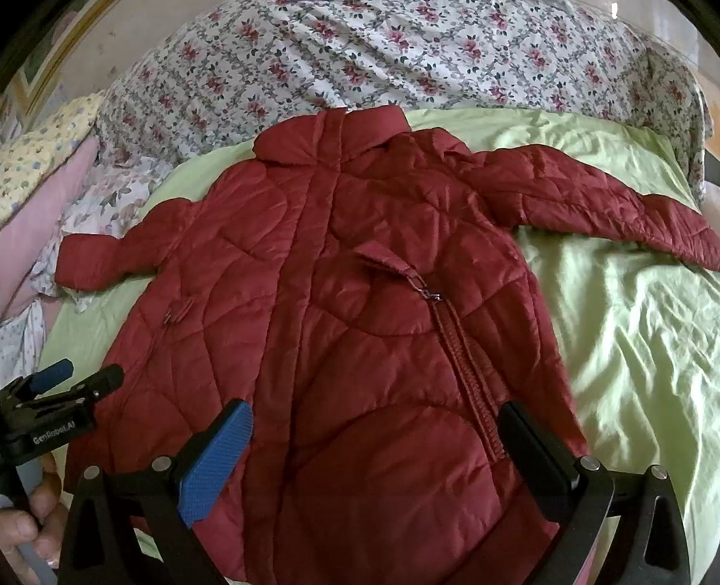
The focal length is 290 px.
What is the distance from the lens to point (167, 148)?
1.841 ft

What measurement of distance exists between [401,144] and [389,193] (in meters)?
0.106

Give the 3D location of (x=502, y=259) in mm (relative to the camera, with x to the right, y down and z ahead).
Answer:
(121, -30, 230)

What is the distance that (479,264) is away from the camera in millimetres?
233

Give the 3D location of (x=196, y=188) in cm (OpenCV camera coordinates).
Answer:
(-34.2, -22.3, 52.1)

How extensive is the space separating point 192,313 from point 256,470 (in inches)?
7.31

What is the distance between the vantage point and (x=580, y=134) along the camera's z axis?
0.377 m

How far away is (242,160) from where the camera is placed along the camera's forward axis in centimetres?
51.3

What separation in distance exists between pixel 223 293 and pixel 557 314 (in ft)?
1.085

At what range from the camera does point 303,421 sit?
0.205m

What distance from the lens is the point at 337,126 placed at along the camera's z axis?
1.372 feet

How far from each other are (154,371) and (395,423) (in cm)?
26.3

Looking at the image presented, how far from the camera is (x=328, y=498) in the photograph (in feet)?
0.489

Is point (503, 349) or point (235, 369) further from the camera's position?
point (235, 369)

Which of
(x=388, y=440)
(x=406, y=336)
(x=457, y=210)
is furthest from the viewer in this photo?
(x=457, y=210)

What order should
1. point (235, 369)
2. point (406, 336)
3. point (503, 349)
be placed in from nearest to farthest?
point (503, 349) → point (406, 336) → point (235, 369)

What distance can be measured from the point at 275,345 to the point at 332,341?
57 millimetres

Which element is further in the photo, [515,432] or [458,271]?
[458,271]

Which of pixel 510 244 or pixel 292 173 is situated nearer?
pixel 510 244

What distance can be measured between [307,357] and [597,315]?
0.257 meters

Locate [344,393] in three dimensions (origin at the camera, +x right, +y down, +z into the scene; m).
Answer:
(-0.012, 0.072, 0.200)

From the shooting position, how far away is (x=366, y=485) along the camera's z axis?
0.465ft

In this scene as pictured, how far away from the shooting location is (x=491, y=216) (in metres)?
0.272
